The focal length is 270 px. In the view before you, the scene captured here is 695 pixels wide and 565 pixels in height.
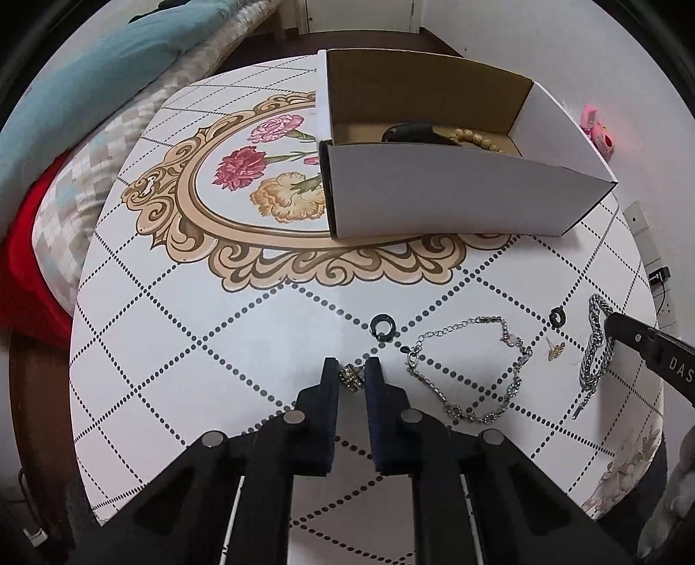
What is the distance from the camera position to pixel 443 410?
12.2 cm

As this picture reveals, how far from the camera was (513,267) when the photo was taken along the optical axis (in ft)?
0.48

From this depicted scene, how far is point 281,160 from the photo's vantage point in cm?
17.5

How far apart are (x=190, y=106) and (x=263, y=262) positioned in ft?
0.86

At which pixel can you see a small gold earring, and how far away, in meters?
(351, 377), 0.128 meters

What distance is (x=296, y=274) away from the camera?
5.74 inches

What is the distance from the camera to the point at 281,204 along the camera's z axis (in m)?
0.16

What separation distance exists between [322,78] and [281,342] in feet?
0.46

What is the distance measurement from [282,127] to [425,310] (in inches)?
7.32

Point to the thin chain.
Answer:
(473,370)

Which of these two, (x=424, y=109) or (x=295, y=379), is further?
(x=424, y=109)

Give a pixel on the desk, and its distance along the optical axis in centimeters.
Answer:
(182, 339), 13.3 centimeters

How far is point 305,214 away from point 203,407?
0.13 meters

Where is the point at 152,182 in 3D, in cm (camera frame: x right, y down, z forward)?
(-17.8, -10.1, 17.6)

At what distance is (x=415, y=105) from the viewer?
0.558ft

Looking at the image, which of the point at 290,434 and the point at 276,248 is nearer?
the point at 290,434

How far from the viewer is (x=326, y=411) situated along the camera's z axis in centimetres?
8.6

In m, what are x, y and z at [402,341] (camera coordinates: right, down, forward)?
(0.027, 0.024, 0.133)

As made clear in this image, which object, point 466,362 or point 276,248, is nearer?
point 466,362

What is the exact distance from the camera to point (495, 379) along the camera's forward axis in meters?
0.13
